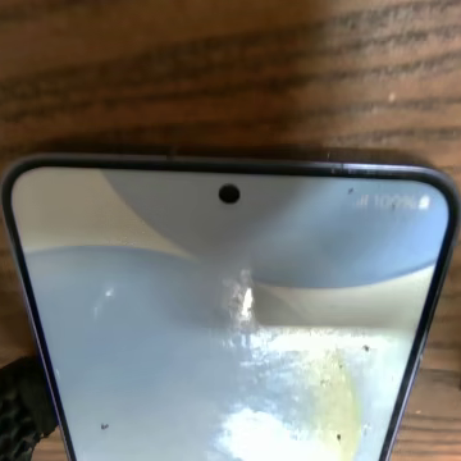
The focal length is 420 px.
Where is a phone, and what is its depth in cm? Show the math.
Position in the image: (232, 279)
Endpoints: (28, 307), (433, 307)
Size in the image = 433 − 28 = 405 px
Actual size ≈ 8.1 cm
Depth = focal length × actual size ÷ size in the image = 420 × 8.1 ÷ 405 = 8.4 cm
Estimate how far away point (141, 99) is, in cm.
6.8
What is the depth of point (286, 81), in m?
0.066
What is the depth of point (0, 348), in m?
0.093
